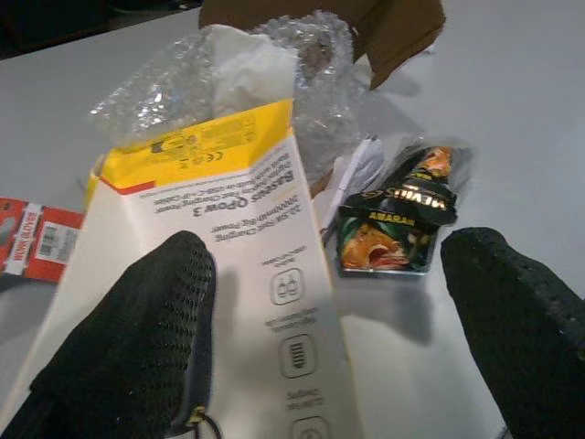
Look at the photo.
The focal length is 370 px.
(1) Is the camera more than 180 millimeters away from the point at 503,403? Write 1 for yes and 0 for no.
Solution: 0
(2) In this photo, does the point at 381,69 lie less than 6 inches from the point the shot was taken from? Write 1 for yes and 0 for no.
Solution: 0
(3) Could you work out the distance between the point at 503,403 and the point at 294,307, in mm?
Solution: 61
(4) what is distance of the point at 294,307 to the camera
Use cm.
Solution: 11.8
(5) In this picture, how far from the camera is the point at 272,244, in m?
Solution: 0.135
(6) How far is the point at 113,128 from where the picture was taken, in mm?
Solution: 182
